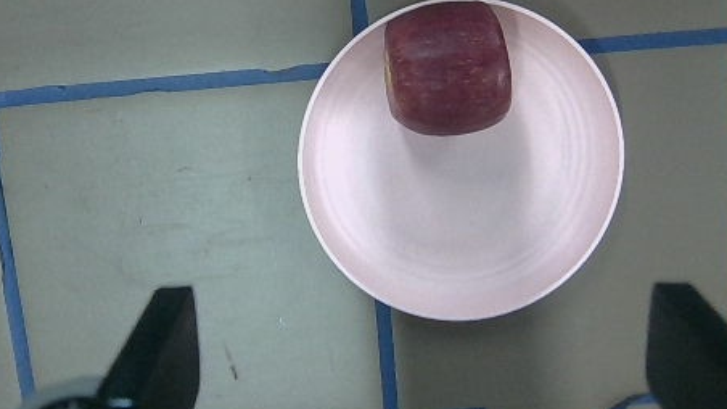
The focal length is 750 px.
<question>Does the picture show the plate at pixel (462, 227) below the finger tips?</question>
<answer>no</answer>
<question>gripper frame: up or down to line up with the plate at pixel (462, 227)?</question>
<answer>down</answer>
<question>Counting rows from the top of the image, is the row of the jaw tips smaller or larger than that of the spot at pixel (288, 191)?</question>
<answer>larger</answer>
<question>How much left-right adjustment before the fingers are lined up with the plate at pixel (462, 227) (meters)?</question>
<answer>right 0.043</answer>
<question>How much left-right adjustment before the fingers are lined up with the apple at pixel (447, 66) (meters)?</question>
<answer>right 0.025</answer>
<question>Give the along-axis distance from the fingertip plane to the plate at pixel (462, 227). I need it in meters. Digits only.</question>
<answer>0.315</answer>
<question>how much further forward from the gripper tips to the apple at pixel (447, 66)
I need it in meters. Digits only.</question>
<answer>0.243</answer>
